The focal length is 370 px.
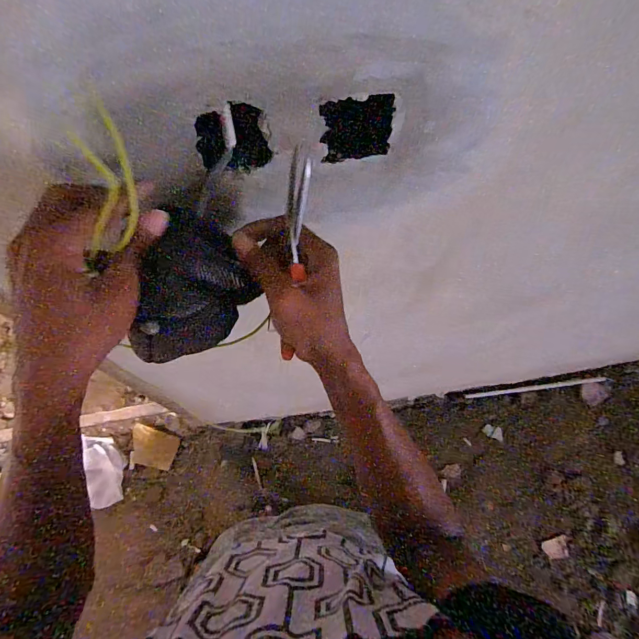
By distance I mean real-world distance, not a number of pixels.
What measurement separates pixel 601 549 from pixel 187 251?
180.0 centimetres

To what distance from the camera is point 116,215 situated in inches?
11.12

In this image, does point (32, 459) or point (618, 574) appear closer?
point (32, 459)

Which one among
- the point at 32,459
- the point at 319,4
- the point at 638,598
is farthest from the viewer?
the point at 638,598

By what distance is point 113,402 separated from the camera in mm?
1454

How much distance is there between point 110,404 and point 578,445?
1.740 m

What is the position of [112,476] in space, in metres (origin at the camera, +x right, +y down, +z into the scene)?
(-0.742, 0.561, 1.332)

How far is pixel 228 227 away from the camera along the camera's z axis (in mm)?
332

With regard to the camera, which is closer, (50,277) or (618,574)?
(50,277)

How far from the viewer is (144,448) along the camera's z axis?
137.8 cm

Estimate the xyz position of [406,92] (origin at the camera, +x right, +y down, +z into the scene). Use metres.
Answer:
(0.064, -0.168, 0.275)

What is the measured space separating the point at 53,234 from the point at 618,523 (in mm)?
1753

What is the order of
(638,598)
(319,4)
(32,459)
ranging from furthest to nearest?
(638,598), (32,459), (319,4)

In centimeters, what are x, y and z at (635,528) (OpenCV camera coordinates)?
(103.9, 68.8, 122.4)

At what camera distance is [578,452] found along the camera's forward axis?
131.5 cm

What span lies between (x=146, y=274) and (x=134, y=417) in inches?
48.82

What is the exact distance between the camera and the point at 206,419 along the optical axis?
4.585ft

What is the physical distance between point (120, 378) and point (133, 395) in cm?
8.3

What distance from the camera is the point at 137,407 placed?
53.36 inches

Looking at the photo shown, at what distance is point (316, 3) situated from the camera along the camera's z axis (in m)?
0.238

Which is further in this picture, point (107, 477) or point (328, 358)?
point (107, 477)

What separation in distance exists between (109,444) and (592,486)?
1.732 meters

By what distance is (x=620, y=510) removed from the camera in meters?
1.268
